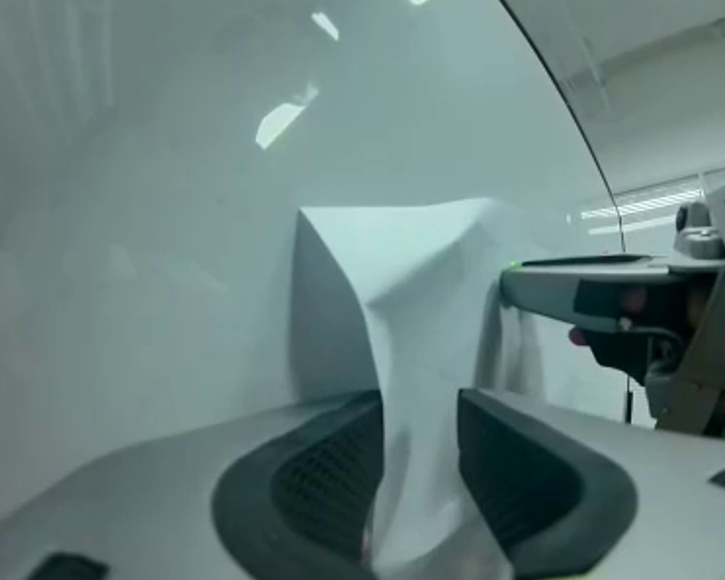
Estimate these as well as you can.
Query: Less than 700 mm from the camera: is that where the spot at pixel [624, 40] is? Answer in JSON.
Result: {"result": false}
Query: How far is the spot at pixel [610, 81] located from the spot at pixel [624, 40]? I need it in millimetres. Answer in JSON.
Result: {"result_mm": 355}
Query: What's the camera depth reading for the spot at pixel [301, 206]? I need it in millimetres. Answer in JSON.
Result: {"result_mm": 108}
